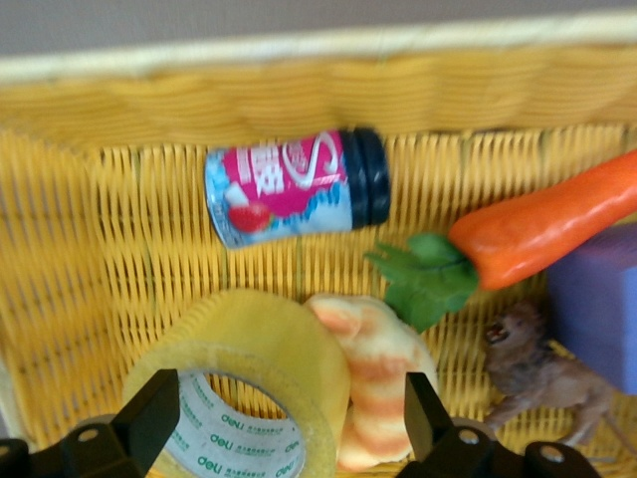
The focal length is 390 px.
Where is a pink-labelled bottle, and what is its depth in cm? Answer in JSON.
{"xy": [299, 189], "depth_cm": 16.4}
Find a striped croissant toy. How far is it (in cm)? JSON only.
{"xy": [377, 383], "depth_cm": 20.4}
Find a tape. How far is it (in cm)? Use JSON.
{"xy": [248, 368], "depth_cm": 16.8}
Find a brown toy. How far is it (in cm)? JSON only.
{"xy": [542, 383], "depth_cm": 20.9}
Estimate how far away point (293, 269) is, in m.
0.226
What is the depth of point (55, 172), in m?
0.193
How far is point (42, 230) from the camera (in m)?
0.193
